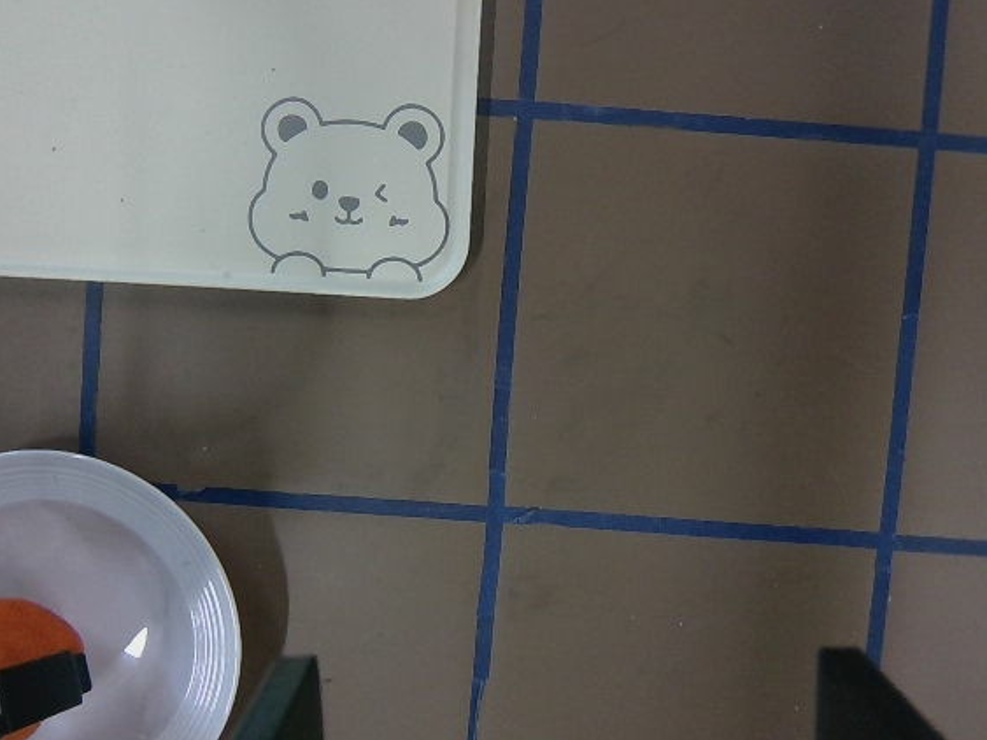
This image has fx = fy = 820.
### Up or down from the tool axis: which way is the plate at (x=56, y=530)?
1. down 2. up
1

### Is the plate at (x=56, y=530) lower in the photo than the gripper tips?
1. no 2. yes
1

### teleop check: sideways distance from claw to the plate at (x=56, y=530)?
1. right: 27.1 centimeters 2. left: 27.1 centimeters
2

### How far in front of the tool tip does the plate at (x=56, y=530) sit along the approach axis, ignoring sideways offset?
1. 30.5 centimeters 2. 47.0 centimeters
1

